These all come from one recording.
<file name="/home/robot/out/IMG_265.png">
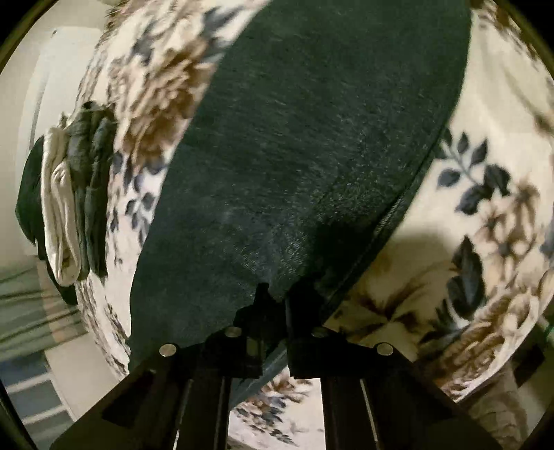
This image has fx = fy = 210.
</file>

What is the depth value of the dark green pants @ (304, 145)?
8.7 cm.
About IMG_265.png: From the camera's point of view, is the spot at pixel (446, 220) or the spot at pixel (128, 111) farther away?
The spot at pixel (128, 111).
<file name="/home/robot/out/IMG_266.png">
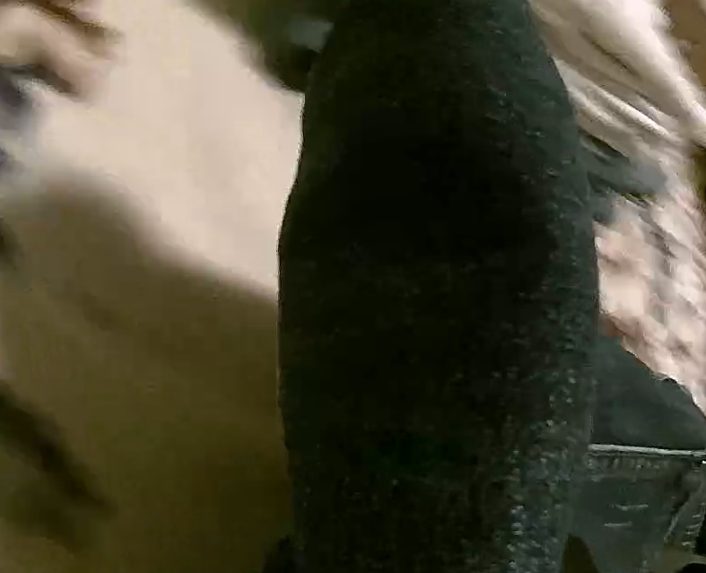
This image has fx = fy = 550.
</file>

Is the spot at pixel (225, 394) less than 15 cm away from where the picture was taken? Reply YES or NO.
NO.
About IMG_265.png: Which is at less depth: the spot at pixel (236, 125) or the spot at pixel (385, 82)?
The spot at pixel (385, 82).
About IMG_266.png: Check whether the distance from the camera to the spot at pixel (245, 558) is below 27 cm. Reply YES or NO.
YES.
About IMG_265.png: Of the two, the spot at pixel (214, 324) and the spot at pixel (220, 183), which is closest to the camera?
The spot at pixel (220, 183).
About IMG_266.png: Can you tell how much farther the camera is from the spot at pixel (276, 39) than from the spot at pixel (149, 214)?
6.5 cm.
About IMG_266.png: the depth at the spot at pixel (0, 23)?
17.6 cm.
